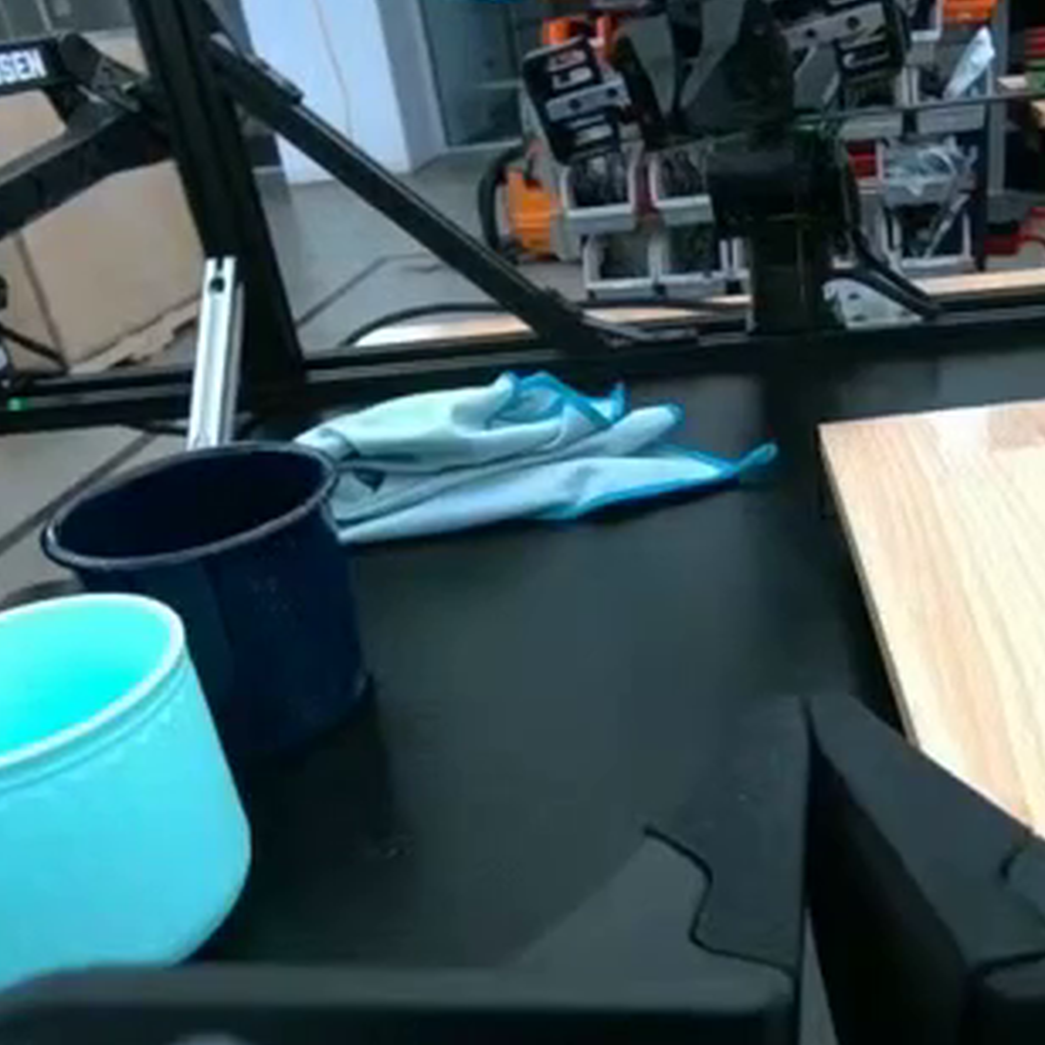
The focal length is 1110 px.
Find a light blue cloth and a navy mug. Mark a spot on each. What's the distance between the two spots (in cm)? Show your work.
Light blue cloth: pixel (463, 459), depth ~ 55.8 cm
Navy mug: pixel (259, 541), depth ~ 36.3 cm
Offset in the image plane ~ 5.1 cm
Depth offset = 55.8 - 36.3 = 19.5 cm
Distance = sqrt(offset in the image plane**2 + depth offset**2) = sqrt(5.1**2 + 19.5**2) = 20.2 cm
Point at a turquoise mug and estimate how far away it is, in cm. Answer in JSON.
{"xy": [25, 761], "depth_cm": 25.7}
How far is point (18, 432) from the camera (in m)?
0.792
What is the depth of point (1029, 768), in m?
0.286
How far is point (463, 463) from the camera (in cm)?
55.9
